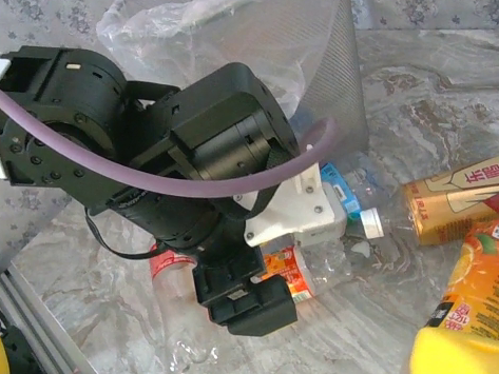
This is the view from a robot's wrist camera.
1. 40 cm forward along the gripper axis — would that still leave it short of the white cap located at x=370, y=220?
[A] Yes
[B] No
B
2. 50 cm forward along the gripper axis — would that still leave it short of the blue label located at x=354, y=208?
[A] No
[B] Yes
A
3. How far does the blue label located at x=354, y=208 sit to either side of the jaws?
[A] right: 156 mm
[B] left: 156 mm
A
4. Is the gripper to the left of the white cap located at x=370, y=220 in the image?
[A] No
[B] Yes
B
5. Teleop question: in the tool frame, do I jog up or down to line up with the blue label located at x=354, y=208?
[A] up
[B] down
B
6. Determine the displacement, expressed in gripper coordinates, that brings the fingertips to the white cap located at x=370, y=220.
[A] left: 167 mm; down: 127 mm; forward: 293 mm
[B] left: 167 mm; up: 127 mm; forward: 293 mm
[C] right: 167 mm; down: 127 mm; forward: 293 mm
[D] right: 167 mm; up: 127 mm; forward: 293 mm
C
